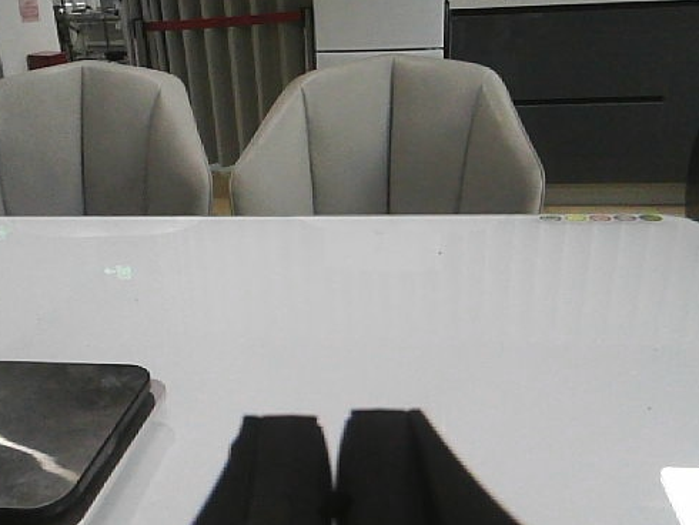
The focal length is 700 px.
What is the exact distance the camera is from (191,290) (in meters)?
0.684

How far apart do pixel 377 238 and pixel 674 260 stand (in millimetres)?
306

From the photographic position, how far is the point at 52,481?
0.358 m

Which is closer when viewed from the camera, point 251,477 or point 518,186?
point 251,477

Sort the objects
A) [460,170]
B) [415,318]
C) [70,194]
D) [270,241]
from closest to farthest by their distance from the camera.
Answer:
[415,318], [270,241], [460,170], [70,194]

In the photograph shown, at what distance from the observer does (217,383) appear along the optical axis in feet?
1.703

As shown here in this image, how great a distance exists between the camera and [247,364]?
0.544m

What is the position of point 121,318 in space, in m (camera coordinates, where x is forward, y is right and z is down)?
(0.625, -0.205, 0.051)

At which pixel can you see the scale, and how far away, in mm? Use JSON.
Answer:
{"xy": [2, 431], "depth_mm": 399}

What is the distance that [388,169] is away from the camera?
3.873ft

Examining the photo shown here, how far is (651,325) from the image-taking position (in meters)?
0.596

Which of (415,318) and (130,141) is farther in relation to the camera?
(130,141)

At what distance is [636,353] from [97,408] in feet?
1.307

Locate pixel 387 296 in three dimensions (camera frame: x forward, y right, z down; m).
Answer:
(0.660, 0.035, 0.032)

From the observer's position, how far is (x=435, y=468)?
10.5 centimetres

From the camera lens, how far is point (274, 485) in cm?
10.1

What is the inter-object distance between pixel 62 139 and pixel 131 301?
2.168 feet

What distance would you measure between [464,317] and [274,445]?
1.700 ft
